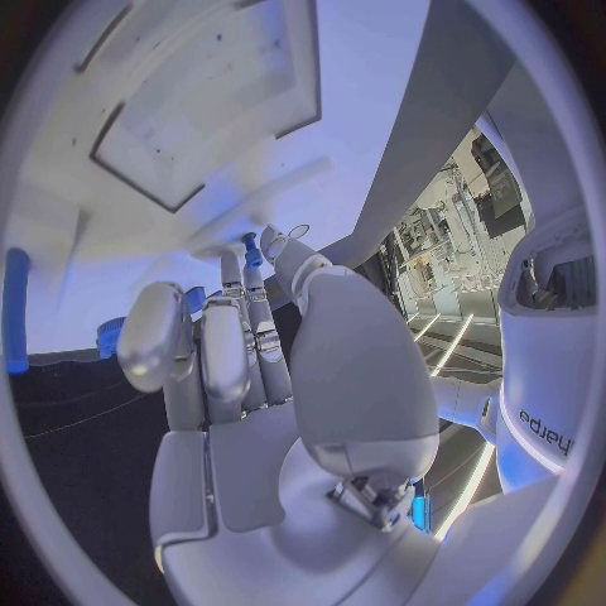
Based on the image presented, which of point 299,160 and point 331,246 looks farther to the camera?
point 331,246

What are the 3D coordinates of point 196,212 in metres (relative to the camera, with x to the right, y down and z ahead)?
(-0.058, -0.041, 0.084)

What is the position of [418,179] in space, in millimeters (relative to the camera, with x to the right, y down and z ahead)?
(161, -130, 171)

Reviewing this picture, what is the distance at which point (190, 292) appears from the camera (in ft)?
0.51

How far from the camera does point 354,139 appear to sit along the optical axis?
0.08m

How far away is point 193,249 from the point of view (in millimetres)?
110

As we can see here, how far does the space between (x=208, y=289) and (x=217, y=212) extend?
0.341 ft

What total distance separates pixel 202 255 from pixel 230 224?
35 millimetres

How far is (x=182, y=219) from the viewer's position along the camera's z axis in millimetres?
82

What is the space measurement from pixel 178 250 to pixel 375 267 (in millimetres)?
719

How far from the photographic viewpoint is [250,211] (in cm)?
10.6

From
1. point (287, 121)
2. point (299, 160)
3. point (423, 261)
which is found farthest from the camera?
point (423, 261)

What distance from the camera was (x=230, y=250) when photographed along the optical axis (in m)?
0.14

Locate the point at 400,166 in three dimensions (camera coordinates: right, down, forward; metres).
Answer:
(0.101, -0.107, 0.129)

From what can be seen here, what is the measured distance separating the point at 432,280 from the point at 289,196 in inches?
159.68

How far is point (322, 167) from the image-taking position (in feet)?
0.32

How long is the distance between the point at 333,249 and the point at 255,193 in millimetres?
208

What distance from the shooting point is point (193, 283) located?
15.0 centimetres

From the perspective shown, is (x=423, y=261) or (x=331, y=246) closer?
(x=331, y=246)

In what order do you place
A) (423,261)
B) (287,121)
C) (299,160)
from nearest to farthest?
1. (287,121)
2. (299,160)
3. (423,261)

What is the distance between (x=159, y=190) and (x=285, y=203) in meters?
0.09

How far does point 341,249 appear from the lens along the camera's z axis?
1.018ft

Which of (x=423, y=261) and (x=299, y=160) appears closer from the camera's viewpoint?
(x=299, y=160)
